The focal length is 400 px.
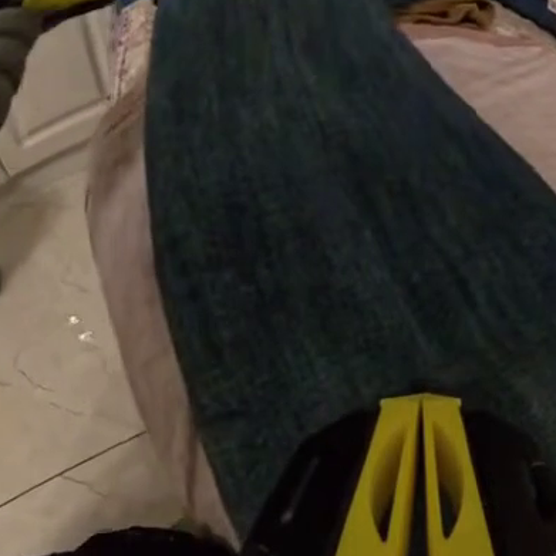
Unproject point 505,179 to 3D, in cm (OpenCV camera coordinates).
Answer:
(21.2, -10.9, 35.6)

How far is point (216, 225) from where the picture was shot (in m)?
0.344

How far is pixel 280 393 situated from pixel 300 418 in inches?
0.85

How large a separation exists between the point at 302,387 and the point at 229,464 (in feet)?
0.215

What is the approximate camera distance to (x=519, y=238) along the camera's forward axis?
1.009 feet

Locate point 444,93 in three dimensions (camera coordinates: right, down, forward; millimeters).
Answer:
(184, -242, 464)

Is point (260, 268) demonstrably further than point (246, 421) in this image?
Yes

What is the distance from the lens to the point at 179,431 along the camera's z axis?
27.8 cm

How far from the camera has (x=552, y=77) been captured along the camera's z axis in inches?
21.73

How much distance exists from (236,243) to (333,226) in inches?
3.01

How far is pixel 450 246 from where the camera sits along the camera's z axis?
0.304 meters

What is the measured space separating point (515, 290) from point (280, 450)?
21.1cm

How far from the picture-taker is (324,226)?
1.074 ft

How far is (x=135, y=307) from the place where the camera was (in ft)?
1.167

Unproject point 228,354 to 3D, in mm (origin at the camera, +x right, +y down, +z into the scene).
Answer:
(-34, 49, 272)

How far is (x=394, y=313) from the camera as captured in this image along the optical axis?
27.1cm

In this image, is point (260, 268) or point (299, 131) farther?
point (299, 131)

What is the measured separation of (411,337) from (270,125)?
276 mm

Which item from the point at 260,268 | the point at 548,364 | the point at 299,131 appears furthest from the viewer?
the point at 299,131

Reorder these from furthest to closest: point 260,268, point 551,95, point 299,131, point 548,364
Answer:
point 551,95
point 299,131
point 260,268
point 548,364

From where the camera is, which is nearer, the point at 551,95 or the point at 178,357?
the point at 178,357

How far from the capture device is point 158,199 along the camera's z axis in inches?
14.97
